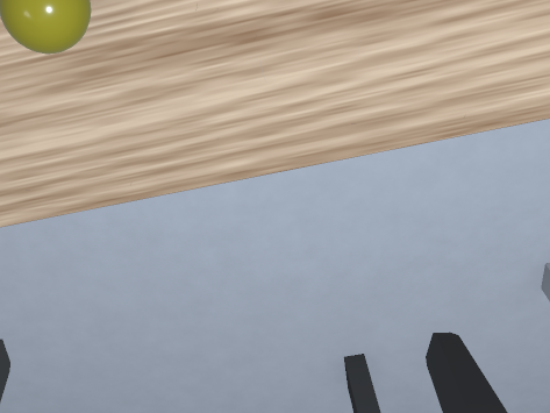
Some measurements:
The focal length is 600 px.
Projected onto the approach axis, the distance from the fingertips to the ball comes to 28.4 centimeters.
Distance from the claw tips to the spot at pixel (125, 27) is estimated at 35.0 centimeters.
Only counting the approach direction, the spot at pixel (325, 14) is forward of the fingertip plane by 34.3 centimeters.
